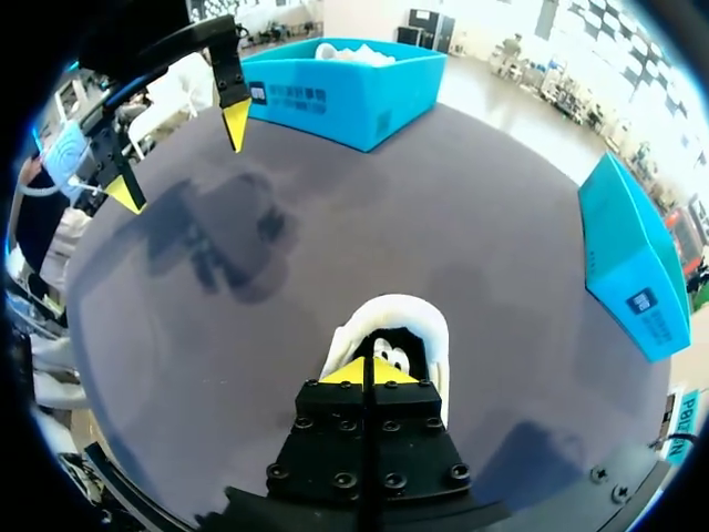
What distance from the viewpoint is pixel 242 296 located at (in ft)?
0.709

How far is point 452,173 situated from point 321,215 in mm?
209

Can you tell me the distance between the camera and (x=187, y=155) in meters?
0.330

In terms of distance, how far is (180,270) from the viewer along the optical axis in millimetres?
222

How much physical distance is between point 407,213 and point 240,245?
0.667ft

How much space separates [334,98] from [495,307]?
0.348 meters

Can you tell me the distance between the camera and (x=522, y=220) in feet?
0.958

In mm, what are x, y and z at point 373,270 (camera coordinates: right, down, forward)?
(4, -2, 239)

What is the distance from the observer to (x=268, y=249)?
0.242m

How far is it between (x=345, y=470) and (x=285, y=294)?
19.5 centimetres

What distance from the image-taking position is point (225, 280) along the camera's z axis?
0.729ft

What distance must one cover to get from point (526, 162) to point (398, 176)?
1.040 ft

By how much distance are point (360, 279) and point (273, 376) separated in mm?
128

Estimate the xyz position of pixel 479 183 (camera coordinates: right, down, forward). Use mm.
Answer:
(169, -138, 316)

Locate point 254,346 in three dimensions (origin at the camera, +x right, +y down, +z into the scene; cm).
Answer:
(-11.1, 7.1, 19.6)

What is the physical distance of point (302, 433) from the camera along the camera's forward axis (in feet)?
0.197

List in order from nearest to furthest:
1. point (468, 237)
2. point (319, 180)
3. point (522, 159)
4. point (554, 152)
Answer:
point (468, 237)
point (319, 180)
point (522, 159)
point (554, 152)

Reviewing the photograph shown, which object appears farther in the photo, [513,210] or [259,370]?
[513,210]

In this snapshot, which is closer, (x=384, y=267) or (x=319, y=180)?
(x=384, y=267)

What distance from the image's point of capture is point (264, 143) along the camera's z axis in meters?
0.334

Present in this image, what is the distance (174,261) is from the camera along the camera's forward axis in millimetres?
227

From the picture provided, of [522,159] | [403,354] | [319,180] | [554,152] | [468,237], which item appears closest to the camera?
[403,354]
